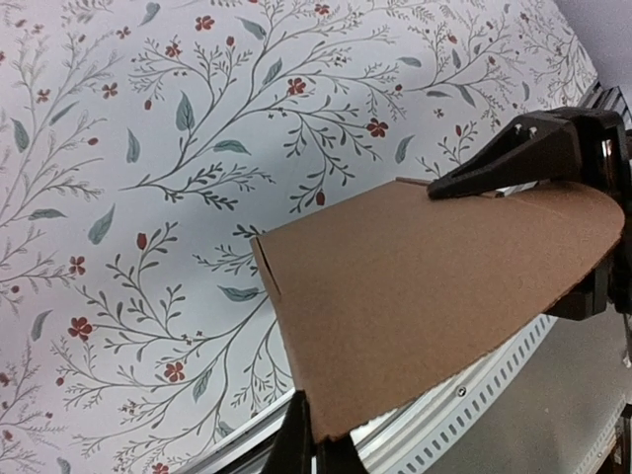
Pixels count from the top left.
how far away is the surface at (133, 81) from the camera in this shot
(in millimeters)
215 millimeters
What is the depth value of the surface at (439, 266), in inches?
4.2 inches
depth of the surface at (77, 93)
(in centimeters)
20.3 centimeters
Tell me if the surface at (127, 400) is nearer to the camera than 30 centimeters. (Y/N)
Y
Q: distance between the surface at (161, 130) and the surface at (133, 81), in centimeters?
5.0 centimeters
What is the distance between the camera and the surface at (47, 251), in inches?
7.6 inches
